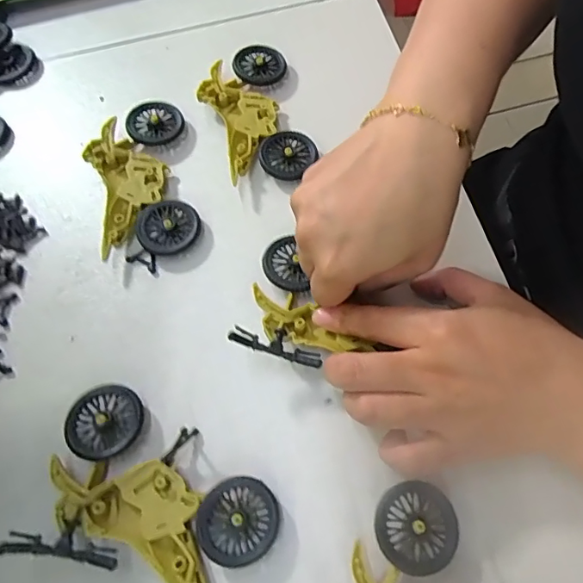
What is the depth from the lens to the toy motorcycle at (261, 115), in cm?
34.4
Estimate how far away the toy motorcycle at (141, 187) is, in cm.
32.3
